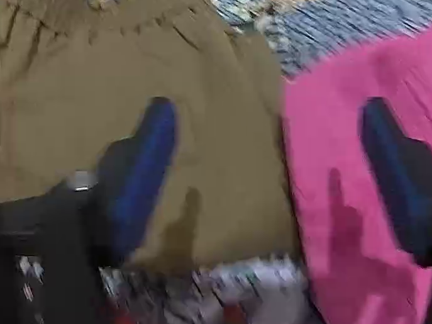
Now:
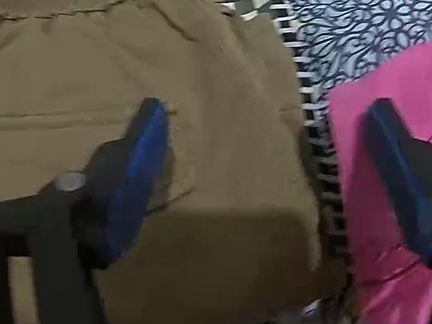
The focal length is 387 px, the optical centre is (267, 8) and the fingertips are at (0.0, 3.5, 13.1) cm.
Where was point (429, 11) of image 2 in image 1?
[389, 25]
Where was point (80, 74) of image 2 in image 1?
[116, 73]
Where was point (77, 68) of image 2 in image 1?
[113, 69]
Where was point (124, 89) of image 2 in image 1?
[148, 85]
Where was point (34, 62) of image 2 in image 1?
[81, 64]
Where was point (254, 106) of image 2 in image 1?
[246, 103]
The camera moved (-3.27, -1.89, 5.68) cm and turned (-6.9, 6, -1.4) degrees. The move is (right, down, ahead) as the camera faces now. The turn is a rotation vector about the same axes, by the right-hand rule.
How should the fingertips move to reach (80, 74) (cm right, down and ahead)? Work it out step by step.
Same point in image 1: (116, 73)
Lens distortion: significant, but it mostly cancels in the depth
Without the rotation = (116, 73) rotated by (6.9, -6, 1.4) degrees = (68, 23)
Disparity in y = 23 - 74 = -51 px
Pixels from centre = 23 - 8 = 15 px
Depth = (focal length * move down - pixels from centre * move ahead) / disparity = (387 * (-1.89) - 15 * 5.68) / (-51) = (-731.43 - 85.2) / (-51) = -816.63 / (-51) = 16.0 cm
Right of the camera ~ -8.5 cm
Down from the camera ~ 3.0 cm
Offset = (right, down, depth) - fingertips = (-8.5, 3.0, 16.0) - (0.0, 3.5, 13.1) = (-8.5, -0.5, 2.9) cm
Would the fingertips close on that exact spot? no
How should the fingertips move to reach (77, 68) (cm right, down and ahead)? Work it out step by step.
Same point in image 1: (113, 69)
Lens distortion: significant, but it mostly cancels in the depth
Without the rotation = (113, 69) rotated by (6.9, -6, 1.4) degrees = (65, 19)
Disparity in y = 19 - 68 = -49 px
Pixels from centre = 19 - 8 = 11 px
Depth = (focal length * move down - pixels from centre * move ahead) / disparity = (387 * (-1.89) - 11 * 5.68) / (-49) = (-731.43 - 62.48) / (-49) = -793.91 / (-49) = 16.2 cm
Right of the camera ~ -8.8 cm
Down from the camera ~ 2.8 cm
Offset = (right, down, depth) - fingertips = (-8.8, 2.8, 16.2) - (0.0, 3.5, 13.1) = (-8.8, -0.7, 3.1) cm
Would the fingertips close on that exact spot? no
